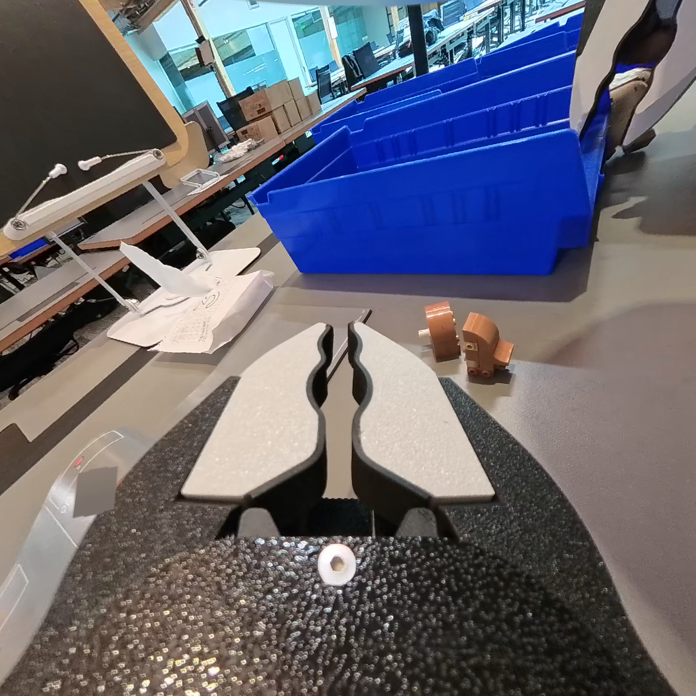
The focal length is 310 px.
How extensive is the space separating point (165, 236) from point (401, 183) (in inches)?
66.82

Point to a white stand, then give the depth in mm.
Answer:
(87, 195), 389 mm

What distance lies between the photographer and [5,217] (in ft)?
1.144

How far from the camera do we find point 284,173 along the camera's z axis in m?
0.357

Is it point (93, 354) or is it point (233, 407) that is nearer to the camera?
point (233, 407)

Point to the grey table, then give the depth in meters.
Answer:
(593, 443), 0.153 meters

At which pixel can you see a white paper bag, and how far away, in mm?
(211, 318), 326 mm

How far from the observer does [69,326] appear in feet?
4.386

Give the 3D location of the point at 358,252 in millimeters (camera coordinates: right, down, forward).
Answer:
(10, -96, 315)

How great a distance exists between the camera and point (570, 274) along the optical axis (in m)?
0.238

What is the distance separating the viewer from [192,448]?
0.071 m

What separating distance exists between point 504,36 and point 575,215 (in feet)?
19.804

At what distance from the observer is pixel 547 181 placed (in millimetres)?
193

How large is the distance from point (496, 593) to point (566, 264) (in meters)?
0.270

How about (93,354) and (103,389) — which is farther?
(93,354)

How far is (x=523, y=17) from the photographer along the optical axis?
3.538 metres

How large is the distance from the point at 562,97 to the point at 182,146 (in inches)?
19.28

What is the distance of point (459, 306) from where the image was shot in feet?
0.830

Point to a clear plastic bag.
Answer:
(31, 543)

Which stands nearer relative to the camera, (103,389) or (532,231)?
(532,231)

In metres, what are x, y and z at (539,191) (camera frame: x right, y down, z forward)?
(0.119, -0.097, 0.199)
